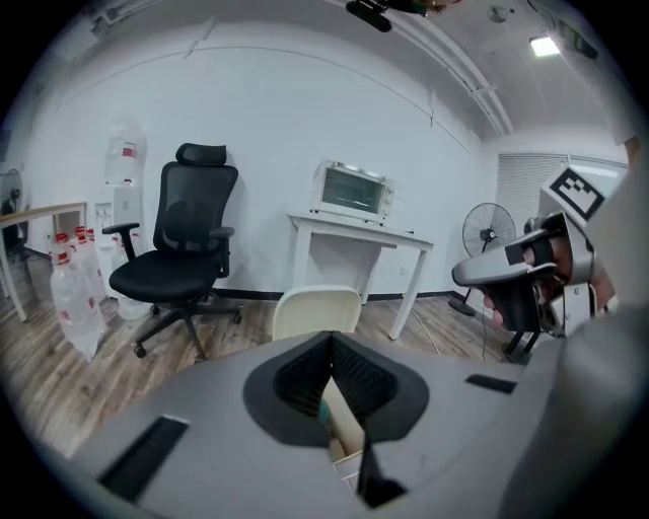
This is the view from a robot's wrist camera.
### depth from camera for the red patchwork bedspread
I can't answer that: there isn't a red patchwork bedspread in the photo.

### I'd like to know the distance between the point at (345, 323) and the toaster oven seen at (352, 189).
It's about 618 millimetres.

